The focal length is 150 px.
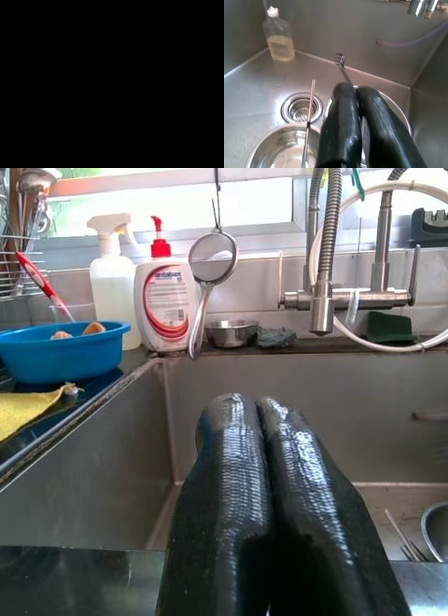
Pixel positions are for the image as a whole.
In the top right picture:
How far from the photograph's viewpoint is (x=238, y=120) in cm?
34.5

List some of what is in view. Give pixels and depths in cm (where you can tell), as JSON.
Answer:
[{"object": "thin metal rod", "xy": [308, 123]}, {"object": "drain", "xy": [301, 107], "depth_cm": 39.8}, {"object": "fork", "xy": [341, 64], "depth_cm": 50.4}, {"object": "small clear bottle", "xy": [278, 36]}, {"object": "steel bowl", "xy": [276, 158], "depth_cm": 28.8}]

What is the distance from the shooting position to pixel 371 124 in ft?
0.205

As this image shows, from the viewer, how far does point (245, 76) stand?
17.44 inches

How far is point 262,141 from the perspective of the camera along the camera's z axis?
0.262 metres

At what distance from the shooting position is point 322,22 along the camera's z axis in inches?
17.07

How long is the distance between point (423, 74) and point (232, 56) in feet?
1.765

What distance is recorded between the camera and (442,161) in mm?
190

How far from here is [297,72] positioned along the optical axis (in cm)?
47.9

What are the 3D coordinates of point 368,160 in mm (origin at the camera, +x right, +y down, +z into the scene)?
(14, 34, 65)

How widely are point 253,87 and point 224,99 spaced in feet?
0.245

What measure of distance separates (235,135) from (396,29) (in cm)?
45.3

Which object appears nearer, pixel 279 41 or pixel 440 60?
pixel 440 60

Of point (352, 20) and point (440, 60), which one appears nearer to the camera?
point (440, 60)

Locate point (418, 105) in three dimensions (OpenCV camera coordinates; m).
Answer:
(0.187, 0.050, 0.333)

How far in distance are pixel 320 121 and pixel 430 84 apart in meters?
0.265

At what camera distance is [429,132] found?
0.243 metres

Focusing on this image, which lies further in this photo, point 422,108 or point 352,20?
point 352,20
